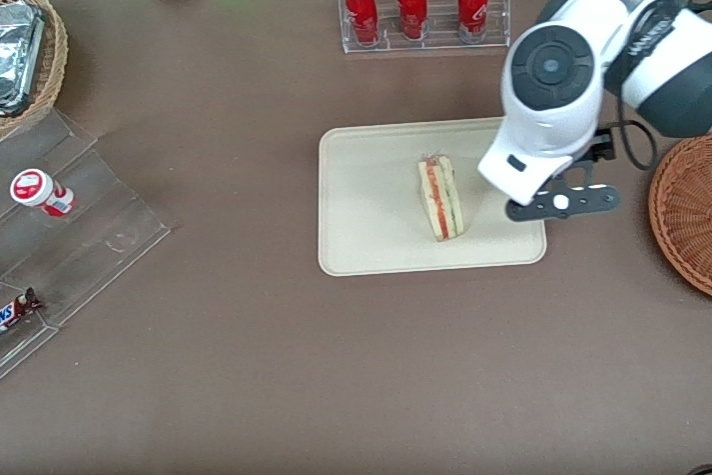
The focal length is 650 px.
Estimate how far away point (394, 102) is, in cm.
119.4
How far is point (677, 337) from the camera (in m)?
1.016
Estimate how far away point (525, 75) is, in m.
0.524
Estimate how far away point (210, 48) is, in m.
1.260
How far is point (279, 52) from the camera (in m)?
1.249
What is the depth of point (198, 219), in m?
1.128
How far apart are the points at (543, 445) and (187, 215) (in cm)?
69.5
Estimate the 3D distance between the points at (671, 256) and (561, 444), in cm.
33.1
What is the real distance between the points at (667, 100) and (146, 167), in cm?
95.2
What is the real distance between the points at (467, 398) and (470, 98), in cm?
51.3
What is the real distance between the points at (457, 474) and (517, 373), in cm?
16.9
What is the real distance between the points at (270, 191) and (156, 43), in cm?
40.1
